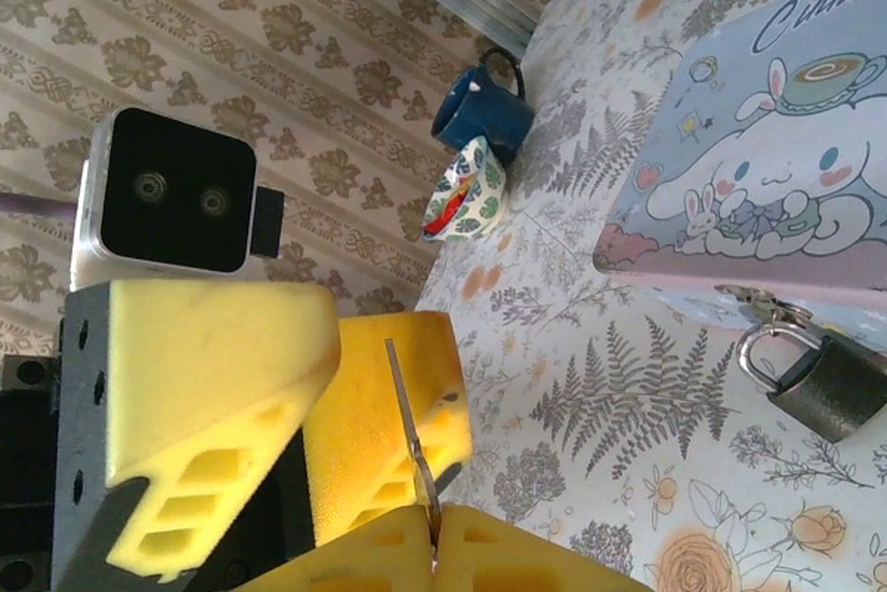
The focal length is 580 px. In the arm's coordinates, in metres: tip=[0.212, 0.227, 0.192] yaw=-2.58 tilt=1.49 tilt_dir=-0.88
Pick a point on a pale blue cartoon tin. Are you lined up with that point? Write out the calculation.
Pale blue cartoon tin: at (762, 170)
Going straight down, the gripper lands at: (432, 538)
Error right in the image: about 0.073 m
Error up in the image: about 0.144 m
Image right, in the arm's axes = (cos(yaw), sin(yaw)) = (cos(-2.58), sin(-2.58)) = (-0.846, -0.533)
Image up, in the arm's axes = (-sin(yaw), cos(yaw)) = (0.533, -0.846)
Move = error right * image right + error up * image up = 0.073 * (-0.846, -0.533) + 0.144 * (0.533, -0.846) = (0.015, -0.161) m
New position = tip + move = (0.212, 0.227) + (0.015, -0.161) = (0.227, 0.066) m
Length of the move = sqrt(0.015^2 + (-0.161)^2) = 0.162 m
Lined up (within 0.02 m)? 0.162 >= 0.02, so no
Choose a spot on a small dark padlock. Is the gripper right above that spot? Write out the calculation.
Small dark padlock: at (831, 382)
Going straight down, the gripper lands at: (432, 538)
Error right in the image: about 0.032 m
Error up in the image: about 0.099 m
Image right, in the arm's axes = (cos(yaw), sin(yaw)) = (cos(-2.58), sin(-2.58)) = (-0.846, -0.533)
Image up, in the arm's axes = (-sin(yaw), cos(yaw)) = (0.533, -0.846)
Move = error right * image right + error up * image up = 0.032 * (-0.846, -0.533) + 0.099 * (0.533, -0.846) = (0.026, -0.101) m
New position = tip + move = (0.212, 0.227) + (0.026, -0.101) = (0.238, 0.126) m
Length of the move = sqrt(0.026^2 + (-0.101)^2) = 0.104 m
Lined up (within 0.02 m)? 0.104 >= 0.02, so no
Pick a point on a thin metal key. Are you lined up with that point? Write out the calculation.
Thin metal key: at (410, 422)
Going straight down, the gripper lands at: (432, 538)
Error right in the image: about 0.005 m, ignoring height (the point only appears left of the landing spot because of the viewpoint)
Error up in the image: about 0.018 m
Image right, in the arm's axes = (cos(yaw), sin(yaw)) = (cos(-2.58), sin(-2.58)) = (-0.846, -0.533)
Image up, in the arm's axes = (-sin(yaw), cos(yaw)) = (0.533, -0.846)
Move = error right * image right + error up * image up = 0.005 * (-0.846, -0.533) + 0.018 * (0.533, -0.846) = (0.005, -0.018) m
New position = tip + move = (0.212, 0.227) + (0.005, -0.018) = (0.217, 0.209) m
Length of the move = sqrt(0.005^2 + (-0.018)^2) = 0.019 m
Lined up (within 0.02 m)? 0.019 < 0.02, so yes
